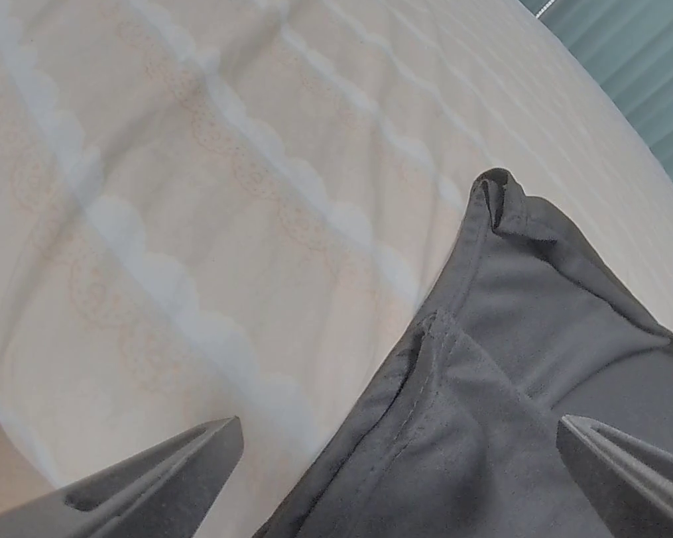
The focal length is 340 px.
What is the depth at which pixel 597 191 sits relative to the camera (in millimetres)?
324

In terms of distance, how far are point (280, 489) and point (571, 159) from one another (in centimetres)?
41.6

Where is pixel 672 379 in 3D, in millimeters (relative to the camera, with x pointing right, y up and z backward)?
(302, -108, -214)

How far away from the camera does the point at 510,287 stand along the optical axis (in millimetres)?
173

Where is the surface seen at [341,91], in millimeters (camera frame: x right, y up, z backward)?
(1, 108, -194)

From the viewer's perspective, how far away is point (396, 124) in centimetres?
20.2

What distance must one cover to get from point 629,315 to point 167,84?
357 millimetres

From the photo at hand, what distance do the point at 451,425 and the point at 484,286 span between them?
77 mm

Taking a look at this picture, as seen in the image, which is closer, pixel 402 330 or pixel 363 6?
pixel 402 330

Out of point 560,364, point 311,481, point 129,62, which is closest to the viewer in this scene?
point 311,481

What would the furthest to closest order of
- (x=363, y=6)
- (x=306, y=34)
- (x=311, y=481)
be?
(x=363, y=6) > (x=306, y=34) > (x=311, y=481)

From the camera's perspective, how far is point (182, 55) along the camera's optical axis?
0.497ft

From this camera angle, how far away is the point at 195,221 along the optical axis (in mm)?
126

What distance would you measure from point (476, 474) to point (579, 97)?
2.310ft

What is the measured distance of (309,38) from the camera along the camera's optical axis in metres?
0.21

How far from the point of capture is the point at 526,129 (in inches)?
11.78

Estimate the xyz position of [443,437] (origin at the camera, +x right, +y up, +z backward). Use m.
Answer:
(0.037, -0.062, -0.113)

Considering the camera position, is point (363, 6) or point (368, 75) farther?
point (363, 6)

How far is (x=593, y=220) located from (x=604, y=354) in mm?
172

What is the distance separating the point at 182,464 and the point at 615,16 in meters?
1.78

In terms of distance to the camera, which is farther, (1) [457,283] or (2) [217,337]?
(1) [457,283]

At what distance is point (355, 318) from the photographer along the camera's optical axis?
0.444 feet

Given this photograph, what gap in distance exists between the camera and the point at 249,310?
121 mm
